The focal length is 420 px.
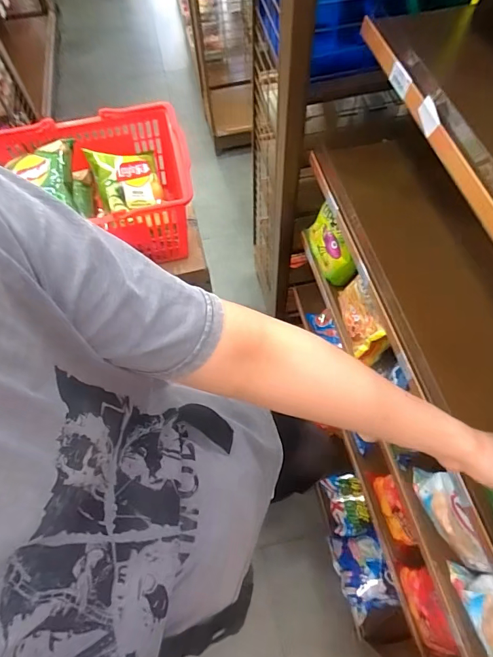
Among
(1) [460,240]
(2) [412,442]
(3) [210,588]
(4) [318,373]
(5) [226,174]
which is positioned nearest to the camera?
(4) [318,373]

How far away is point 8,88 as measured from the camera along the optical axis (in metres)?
1.734

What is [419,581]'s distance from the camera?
835 millimetres

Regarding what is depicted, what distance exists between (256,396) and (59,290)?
200mm

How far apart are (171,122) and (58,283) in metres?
0.796

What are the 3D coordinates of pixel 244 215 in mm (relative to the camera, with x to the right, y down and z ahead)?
(-10, -535, 1982)

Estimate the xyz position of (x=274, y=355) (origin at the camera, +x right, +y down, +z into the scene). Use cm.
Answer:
(2.5, 2.4, 37.4)

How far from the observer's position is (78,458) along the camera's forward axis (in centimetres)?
28.3

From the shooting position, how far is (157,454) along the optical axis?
1.394 ft

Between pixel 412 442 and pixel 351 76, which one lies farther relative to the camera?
pixel 351 76

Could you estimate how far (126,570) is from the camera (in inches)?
13.77

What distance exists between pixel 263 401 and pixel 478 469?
0.245 meters

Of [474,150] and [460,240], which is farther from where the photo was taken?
[460,240]

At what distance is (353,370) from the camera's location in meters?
0.392

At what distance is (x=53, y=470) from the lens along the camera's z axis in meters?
0.258

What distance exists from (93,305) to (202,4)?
2235mm

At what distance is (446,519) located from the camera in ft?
2.152

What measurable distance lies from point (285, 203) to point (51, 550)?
1007mm

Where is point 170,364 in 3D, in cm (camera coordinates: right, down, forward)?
(-6.0, 2.9, 32.6)

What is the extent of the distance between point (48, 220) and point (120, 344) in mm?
95

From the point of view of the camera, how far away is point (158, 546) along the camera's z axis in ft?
1.245

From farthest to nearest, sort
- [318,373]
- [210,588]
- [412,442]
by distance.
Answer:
[210,588] > [412,442] > [318,373]

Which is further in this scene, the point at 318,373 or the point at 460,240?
the point at 460,240
